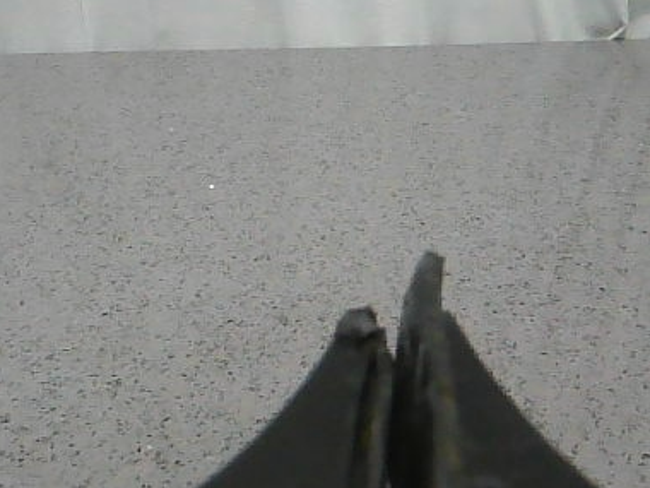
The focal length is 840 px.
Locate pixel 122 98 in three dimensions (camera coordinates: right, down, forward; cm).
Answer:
(-17.0, -12.4, 72.4)

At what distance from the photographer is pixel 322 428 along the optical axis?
0.273 feet

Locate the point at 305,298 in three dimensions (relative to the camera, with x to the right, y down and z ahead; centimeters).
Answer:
(-1.1, 3.0, 47.3)

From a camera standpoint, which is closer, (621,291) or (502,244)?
(621,291)

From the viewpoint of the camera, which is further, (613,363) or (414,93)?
(414,93)

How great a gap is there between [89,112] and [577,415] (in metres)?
0.479

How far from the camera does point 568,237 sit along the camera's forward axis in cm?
51.2

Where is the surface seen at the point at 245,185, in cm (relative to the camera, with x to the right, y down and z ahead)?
(-5.5, -4.0, 58.6)

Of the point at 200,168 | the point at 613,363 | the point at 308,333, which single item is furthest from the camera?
the point at 200,168

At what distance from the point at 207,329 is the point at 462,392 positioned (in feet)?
1.228

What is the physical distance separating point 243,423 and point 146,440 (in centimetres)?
4.3

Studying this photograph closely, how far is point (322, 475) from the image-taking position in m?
0.074

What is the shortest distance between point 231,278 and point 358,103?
260mm

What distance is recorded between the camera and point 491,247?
0.505 meters

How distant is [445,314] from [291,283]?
0.378m

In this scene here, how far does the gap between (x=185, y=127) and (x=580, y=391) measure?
0.392 meters

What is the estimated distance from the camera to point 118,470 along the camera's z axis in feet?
1.240

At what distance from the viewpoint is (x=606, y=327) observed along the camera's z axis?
436mm

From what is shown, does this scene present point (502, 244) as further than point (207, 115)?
No

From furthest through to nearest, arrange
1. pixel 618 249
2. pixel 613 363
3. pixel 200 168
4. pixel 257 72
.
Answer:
1. pixel 257 72
2. pixel 200 168
3. pixel 618 249
4. pixel 613 363

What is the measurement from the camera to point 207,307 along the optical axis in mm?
472

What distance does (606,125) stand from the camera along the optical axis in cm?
64.4

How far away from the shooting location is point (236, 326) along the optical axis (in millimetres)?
456
